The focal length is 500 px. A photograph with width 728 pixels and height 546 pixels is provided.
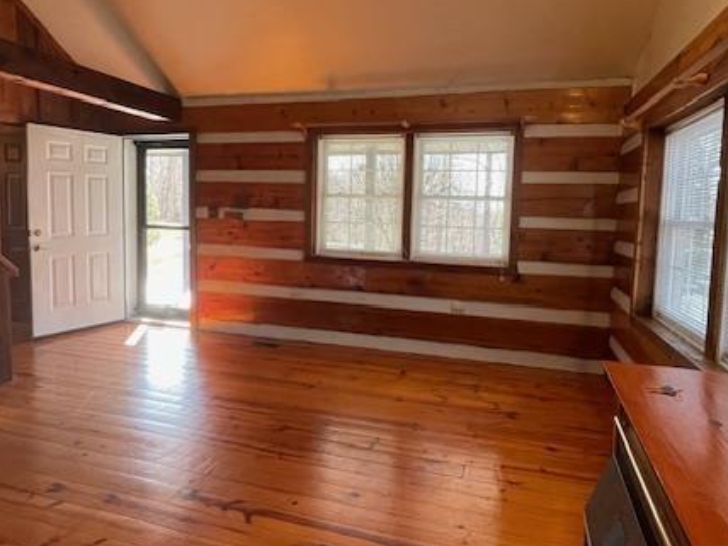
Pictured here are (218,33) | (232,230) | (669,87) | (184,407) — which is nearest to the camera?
(669,87)

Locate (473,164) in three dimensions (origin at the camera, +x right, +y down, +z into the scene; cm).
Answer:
(93, -92, 416)

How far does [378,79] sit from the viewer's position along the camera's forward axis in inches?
165

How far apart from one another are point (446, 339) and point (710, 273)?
235cm

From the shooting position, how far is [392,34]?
12.2 feet

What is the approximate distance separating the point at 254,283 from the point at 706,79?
12.9 ft

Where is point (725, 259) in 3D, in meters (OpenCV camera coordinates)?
(1.56, -0.06, 2.12)

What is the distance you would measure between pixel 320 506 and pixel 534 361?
2.49 m

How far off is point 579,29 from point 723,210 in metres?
1.89

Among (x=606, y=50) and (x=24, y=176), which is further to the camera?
(x=24, y=176)

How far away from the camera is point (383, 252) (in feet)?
14.8

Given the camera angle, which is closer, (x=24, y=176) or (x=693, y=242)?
(x=693, y=242)

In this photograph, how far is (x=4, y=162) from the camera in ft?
14.8

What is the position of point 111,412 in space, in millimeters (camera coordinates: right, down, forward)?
(-1538, 839, 3203)

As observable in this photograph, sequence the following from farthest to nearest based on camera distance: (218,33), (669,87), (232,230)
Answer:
(232,230) → (218,33) → (669,87)

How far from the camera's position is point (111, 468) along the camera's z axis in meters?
2.54

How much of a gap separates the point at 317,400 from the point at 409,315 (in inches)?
52.4

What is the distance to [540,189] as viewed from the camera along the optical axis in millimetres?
3954

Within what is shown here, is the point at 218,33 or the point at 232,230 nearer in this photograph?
the point at 218,33

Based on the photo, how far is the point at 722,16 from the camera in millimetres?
2055

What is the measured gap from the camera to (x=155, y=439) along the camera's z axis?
2.85 m

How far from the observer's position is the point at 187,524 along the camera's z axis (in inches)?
83.4

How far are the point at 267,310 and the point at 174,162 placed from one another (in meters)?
2.13
